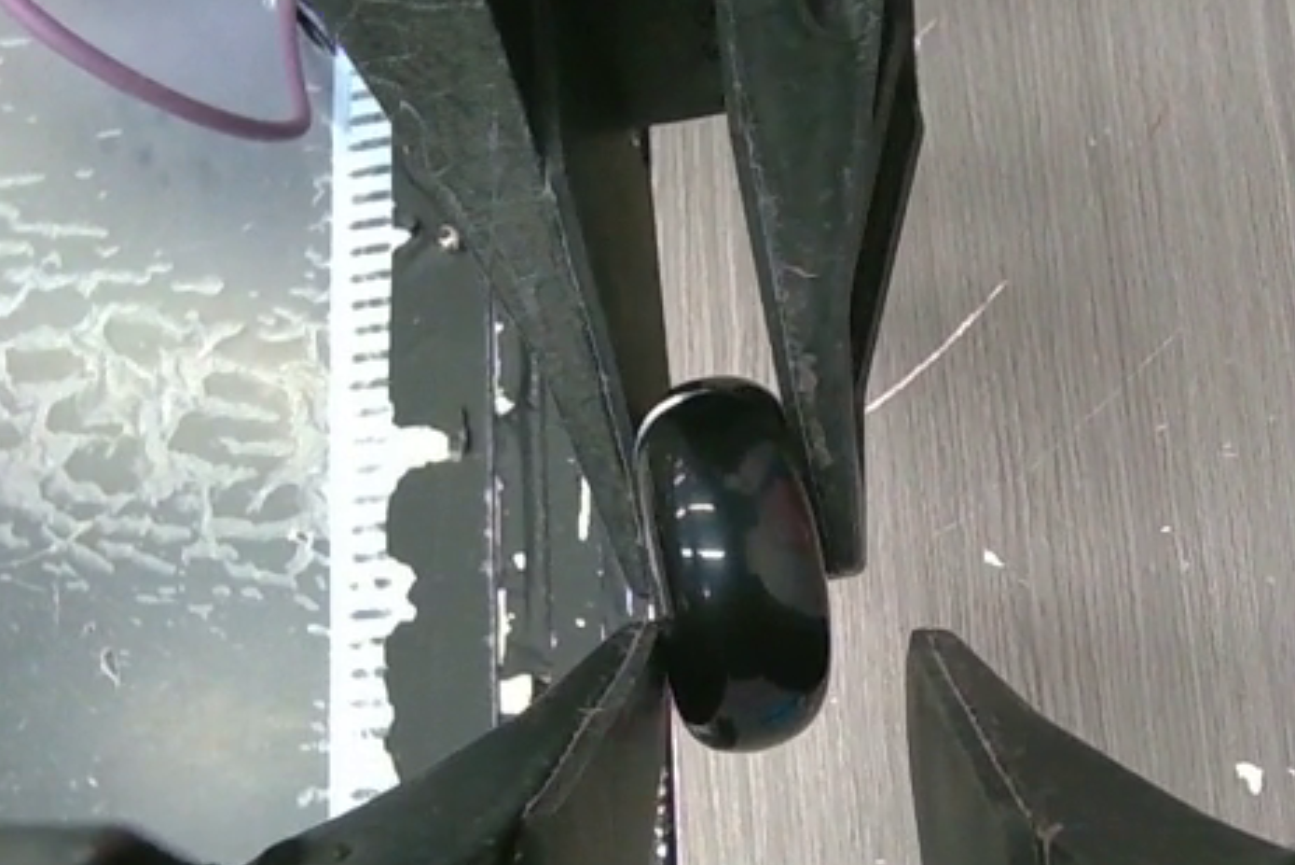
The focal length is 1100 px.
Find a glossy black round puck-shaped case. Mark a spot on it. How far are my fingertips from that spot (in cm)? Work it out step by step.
Where the fingertips would meet: at (785, 648), depth ≈ 14.9 cm
Glossy black round puck-shaped case: at (725, 502), depth ≈ 13.2 cm
Forward = object depth − fingertip depth = 13.2 − 14.9 = -1.7 cm
Right of the fingertips ≈ -0.7 cm
Down from the fingertips ≈ -2.0 cm
Straight-line distance = √(forward² + right² + down²) = √((-1.7)² + (-0.7)² + (-2.0)²) = 2.7 cm
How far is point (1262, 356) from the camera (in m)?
0.36
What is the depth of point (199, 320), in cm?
43.8
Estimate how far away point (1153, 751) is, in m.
0.35
